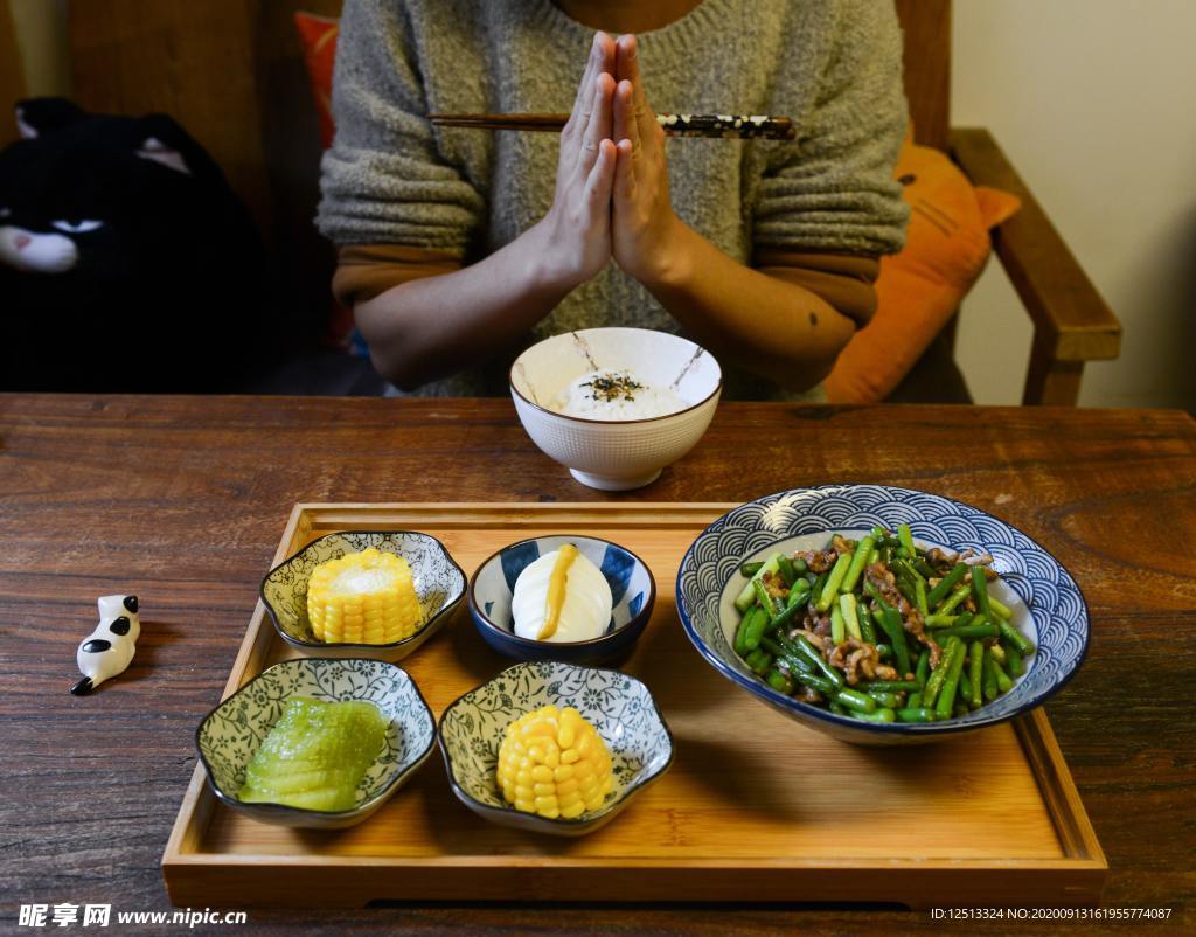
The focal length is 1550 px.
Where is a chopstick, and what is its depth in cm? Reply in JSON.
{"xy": [665, 120], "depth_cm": 90.1}
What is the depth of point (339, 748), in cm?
67.2
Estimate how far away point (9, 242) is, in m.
1.28
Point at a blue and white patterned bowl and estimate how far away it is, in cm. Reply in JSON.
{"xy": [860, 513], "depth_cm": 79.8}
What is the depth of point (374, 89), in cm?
105.2
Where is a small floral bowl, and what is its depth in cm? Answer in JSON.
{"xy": [317, 684], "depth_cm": 71.3}
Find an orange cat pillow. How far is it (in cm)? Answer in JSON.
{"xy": [919, 273], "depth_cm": 132.7}
